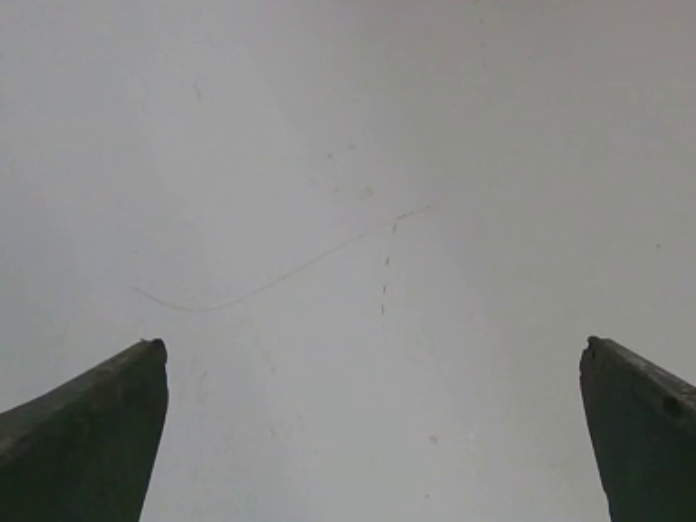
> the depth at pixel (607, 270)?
around 40.8 centimeters
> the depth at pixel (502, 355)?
around 38.5 centimeters
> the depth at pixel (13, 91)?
around 36.8 centimeters
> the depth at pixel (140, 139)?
around 37.5 centimeters
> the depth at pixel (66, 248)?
around 35.7 centimeters
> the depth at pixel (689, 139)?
around 43.7 centimeters
